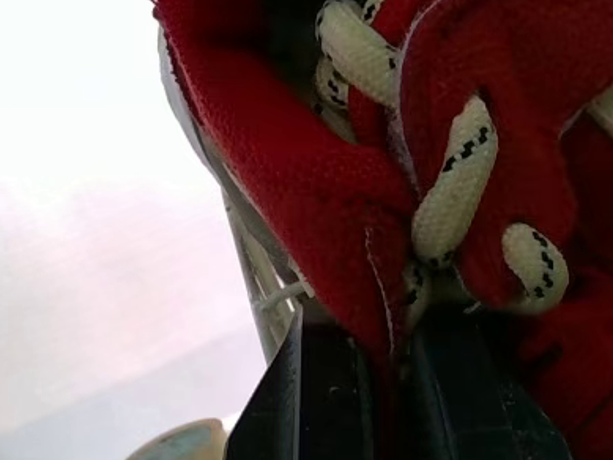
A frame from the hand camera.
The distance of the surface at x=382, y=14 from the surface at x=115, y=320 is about 33.7 inches.
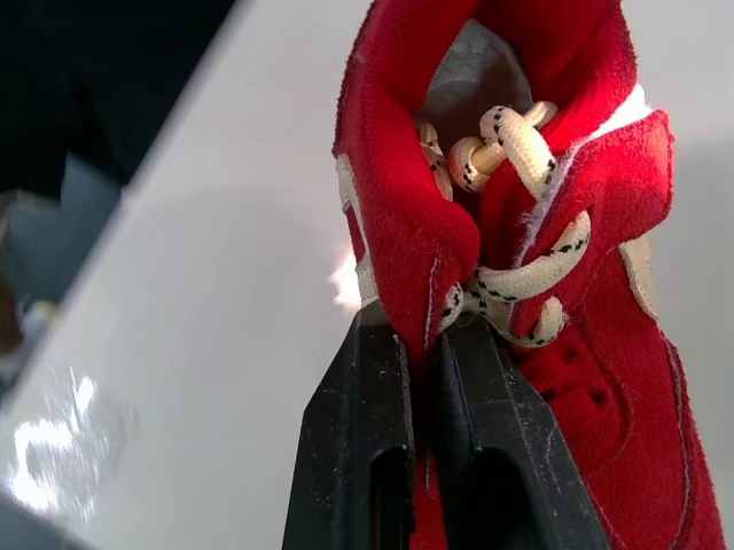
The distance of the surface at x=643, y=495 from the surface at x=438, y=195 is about 2.8 inches.
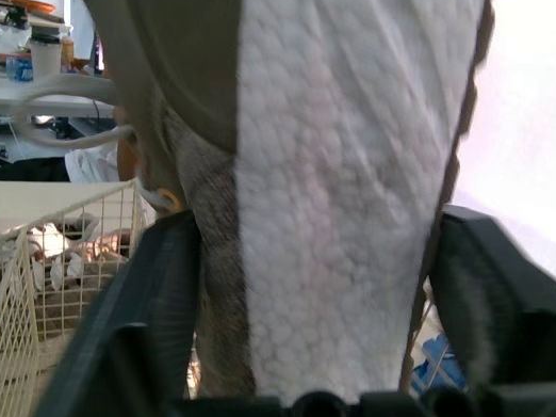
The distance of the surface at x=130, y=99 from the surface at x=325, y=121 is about 2.0 inches.
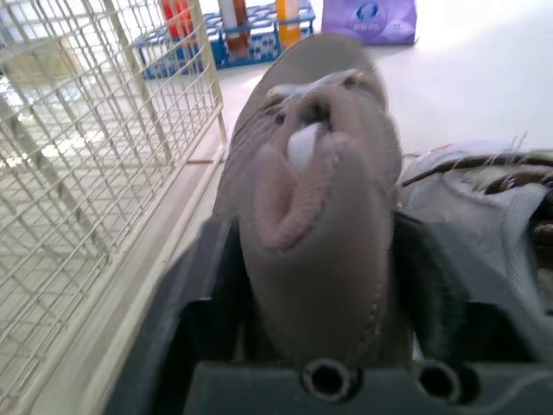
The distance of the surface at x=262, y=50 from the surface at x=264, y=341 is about 16.8 inches.
